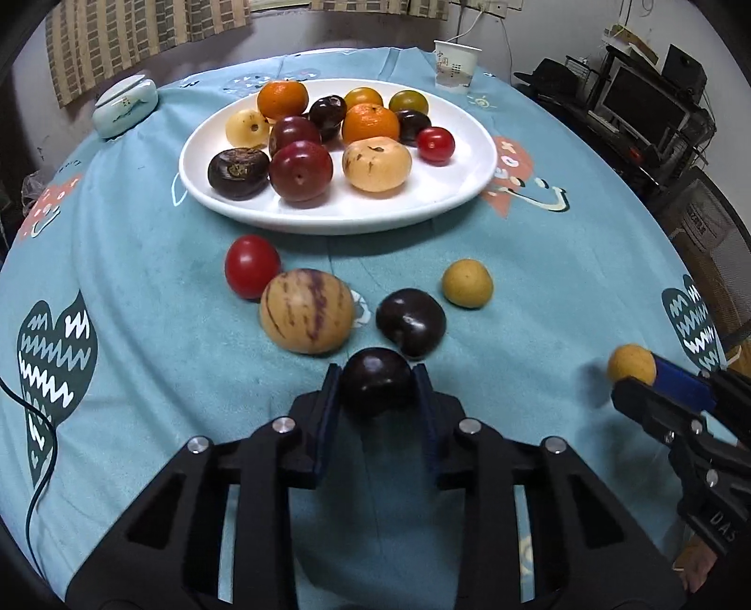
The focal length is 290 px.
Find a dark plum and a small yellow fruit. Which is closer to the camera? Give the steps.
Dark plum: pixel (376, 387), depth ≈ 10.8 cm
Small yellow fruit: pixel (467, 283), depth ≈ 13.8 cm
Comparison: 10.8 < 13.8
Closer: dark plum
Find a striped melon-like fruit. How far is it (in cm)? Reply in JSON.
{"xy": [306, 311], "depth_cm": 11.0}
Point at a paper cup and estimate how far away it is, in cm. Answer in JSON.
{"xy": [454, 64], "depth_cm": 30.4}
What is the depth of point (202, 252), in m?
0.160
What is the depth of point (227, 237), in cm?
16.6
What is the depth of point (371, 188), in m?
0.175
